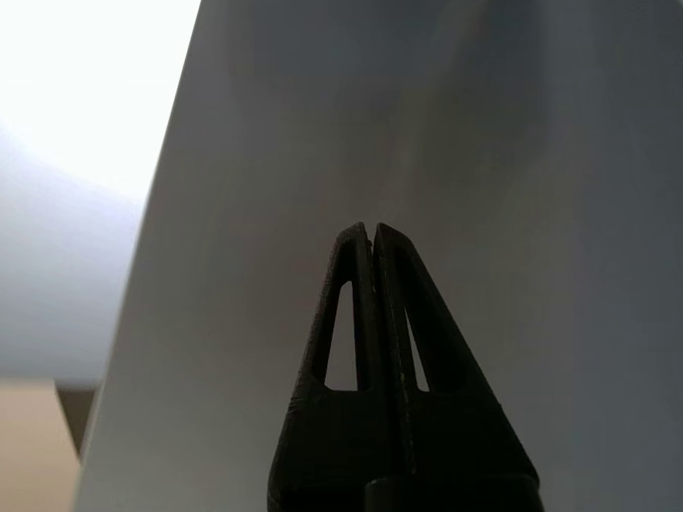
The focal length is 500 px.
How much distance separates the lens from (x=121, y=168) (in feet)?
1.818

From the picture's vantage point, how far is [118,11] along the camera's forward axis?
0.483m

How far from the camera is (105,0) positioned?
1.569 ft

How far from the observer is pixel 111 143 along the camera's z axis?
1.776ft

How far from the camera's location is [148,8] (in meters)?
0.483
